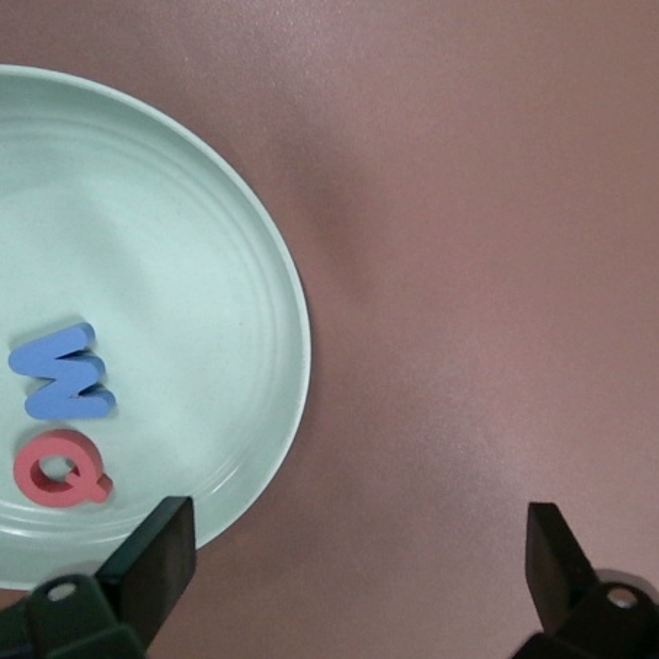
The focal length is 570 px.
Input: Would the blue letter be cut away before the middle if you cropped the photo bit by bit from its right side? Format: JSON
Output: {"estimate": "no"}
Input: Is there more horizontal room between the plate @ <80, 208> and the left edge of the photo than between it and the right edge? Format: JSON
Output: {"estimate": "no"}
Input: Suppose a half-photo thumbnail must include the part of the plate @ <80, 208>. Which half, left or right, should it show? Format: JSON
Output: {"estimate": "left"}
